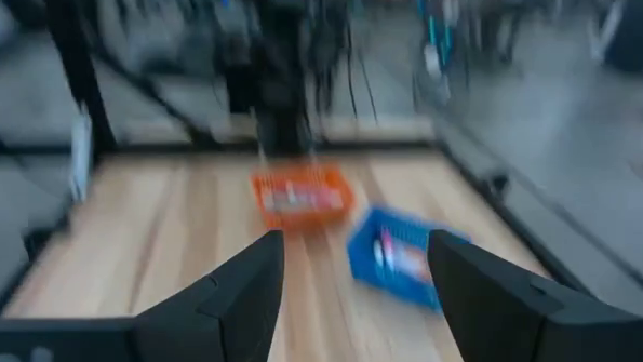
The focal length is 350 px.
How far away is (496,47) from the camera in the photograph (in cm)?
378.0

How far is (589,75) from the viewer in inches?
155.50

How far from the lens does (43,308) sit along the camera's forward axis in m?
0.391

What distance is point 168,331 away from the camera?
4.3 centimetres

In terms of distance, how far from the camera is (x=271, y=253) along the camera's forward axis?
0.288 feet

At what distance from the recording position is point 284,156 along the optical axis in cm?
69.4

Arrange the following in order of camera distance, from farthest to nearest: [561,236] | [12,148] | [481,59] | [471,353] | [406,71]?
[481,59], [406,71], [561,236], [12,148], [471,353]

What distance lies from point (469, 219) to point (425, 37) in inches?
132.75

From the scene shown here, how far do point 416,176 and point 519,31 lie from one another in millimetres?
4121

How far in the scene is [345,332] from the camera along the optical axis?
1.338 feet

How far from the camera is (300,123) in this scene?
0.710m

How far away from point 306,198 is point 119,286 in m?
0.275

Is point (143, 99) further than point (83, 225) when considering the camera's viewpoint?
Yes

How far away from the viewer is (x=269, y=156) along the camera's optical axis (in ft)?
2.256

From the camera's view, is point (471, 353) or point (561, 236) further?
point (561, 236)

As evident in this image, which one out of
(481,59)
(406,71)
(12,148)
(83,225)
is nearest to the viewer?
(83,225)

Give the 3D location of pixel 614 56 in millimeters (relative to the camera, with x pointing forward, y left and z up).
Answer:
(3795, -3213, 1364)

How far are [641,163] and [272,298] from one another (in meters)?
3.458

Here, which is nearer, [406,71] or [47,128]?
[47,128]

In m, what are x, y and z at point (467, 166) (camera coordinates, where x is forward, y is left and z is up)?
(0.745, -0.311, 0.030)

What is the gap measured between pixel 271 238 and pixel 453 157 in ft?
2.391

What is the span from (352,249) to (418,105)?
8.815 ft

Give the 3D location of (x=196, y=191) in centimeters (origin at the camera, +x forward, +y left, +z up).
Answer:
(58.1, 20.8, -1.8)
